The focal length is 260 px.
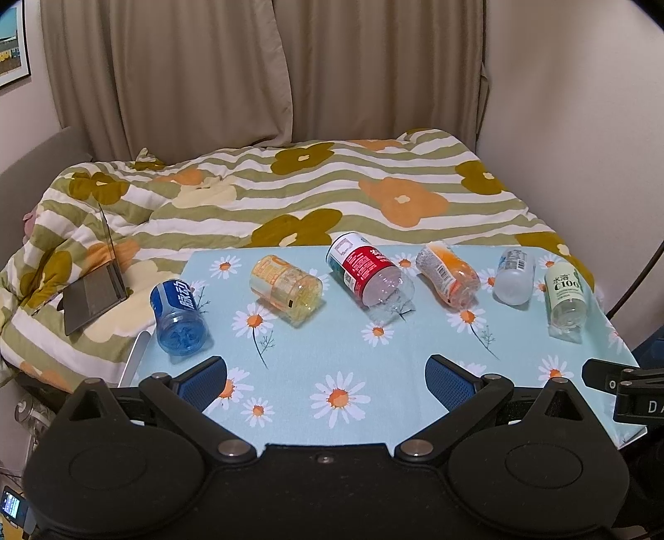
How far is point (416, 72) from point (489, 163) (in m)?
0.652

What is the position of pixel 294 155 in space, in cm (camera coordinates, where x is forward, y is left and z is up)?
(106.4, 17.0, 55.0)

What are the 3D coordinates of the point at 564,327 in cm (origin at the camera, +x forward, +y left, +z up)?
(32.7, -38.9, -7.5)

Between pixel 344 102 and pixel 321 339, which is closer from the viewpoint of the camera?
pixel 321 339

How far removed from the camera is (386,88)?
1172mm

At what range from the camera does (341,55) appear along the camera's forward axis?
1.027 metres

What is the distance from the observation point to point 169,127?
1141 millimetres

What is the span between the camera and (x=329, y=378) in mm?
307

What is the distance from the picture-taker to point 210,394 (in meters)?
0.108

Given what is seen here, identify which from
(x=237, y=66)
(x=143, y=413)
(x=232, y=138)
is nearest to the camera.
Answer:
(x=143, y=413)

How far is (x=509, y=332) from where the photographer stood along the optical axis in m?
0.339

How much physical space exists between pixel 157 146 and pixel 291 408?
165.3cm

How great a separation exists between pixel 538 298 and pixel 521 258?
0.287 ft

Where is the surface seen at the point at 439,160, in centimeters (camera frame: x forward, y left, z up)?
(98.3, -44.4, 51.3)

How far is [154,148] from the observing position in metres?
1.195

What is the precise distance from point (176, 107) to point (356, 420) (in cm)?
165.3

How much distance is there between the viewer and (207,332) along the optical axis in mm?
317

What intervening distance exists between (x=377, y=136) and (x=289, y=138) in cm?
50.1

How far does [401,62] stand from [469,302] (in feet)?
4.608

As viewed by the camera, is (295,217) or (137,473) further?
(295,217)

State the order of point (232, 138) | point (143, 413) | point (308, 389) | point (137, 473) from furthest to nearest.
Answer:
1. point (232, 138)
2. point (308, 389)
3. point (143, 413)
4. point (137, 473)

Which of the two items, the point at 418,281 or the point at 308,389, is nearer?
the point at 308,389

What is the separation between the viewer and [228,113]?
3.822 ft
